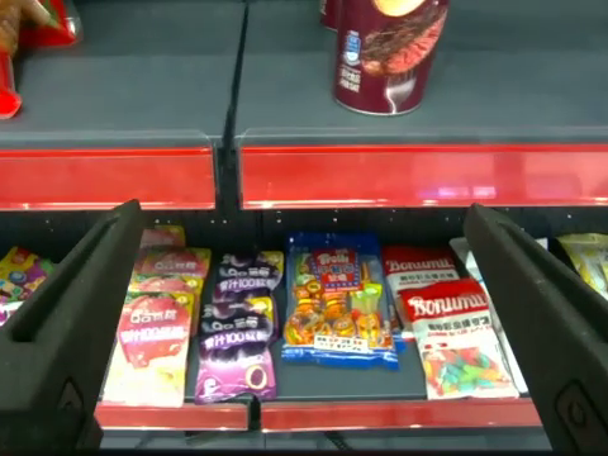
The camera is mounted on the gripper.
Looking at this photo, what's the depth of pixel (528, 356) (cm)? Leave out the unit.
10.2
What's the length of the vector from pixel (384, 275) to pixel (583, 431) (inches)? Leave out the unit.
24.3
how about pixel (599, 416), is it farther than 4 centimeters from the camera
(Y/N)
Y
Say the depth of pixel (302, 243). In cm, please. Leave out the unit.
71.7
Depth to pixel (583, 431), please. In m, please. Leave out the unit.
0.084
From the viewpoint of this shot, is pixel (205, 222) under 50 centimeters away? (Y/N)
N
